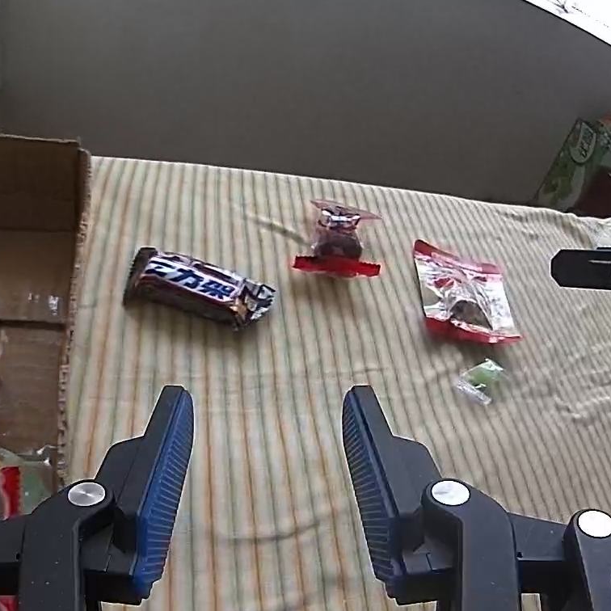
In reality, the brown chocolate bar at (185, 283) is 3.0cm wide.
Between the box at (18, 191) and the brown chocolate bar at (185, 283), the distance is 12.4cm.
